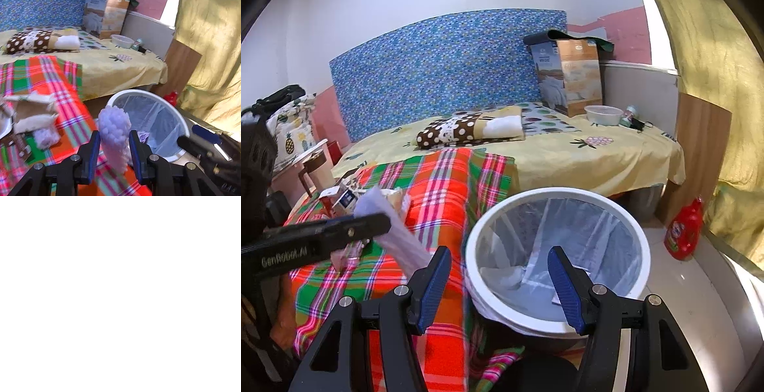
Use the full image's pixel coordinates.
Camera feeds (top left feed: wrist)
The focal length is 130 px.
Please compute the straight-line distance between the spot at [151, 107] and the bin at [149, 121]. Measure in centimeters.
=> About 5.7 cm
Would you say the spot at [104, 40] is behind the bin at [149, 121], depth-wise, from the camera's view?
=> Yes
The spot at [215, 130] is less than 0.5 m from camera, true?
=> No
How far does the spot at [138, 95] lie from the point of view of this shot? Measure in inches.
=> About 15.8 in
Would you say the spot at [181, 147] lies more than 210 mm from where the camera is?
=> No
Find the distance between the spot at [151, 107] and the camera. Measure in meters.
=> About 0.419 m
